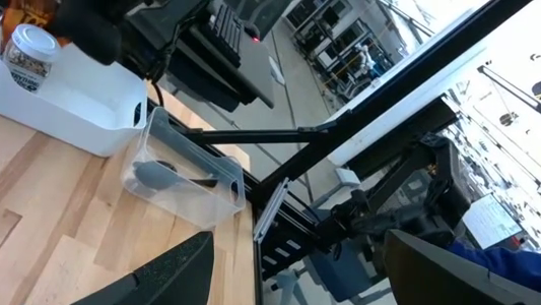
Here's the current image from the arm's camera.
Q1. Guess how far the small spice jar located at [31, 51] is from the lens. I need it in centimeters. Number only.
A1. 36.4

